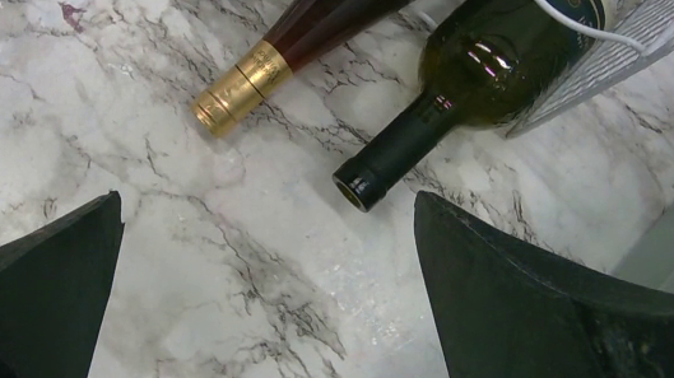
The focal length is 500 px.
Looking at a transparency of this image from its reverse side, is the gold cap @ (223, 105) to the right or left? right
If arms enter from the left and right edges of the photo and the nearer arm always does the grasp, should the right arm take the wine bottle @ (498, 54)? yes
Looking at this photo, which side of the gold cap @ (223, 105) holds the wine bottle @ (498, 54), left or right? right
